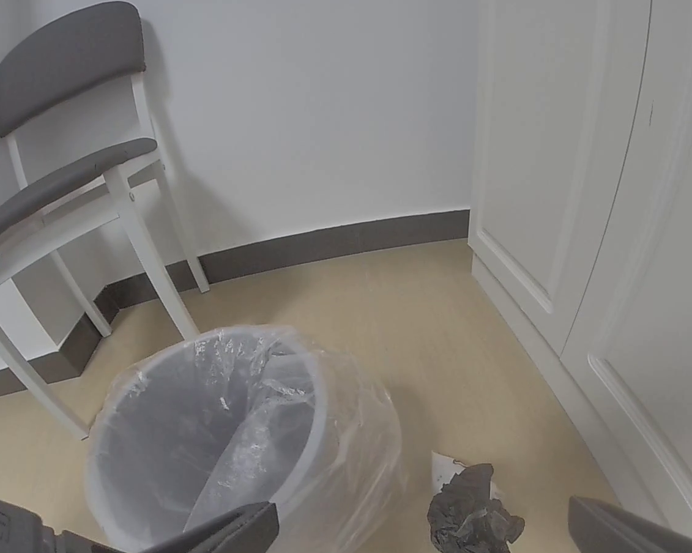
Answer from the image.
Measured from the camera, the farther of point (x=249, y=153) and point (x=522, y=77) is point (x=249, y=153).
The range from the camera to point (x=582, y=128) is 11.8 inches.
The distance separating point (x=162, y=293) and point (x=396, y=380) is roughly 16.8 inches.
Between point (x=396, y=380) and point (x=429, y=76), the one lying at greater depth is point (x=429, y=76).
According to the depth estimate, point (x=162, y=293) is 20.2 inches from the camera.
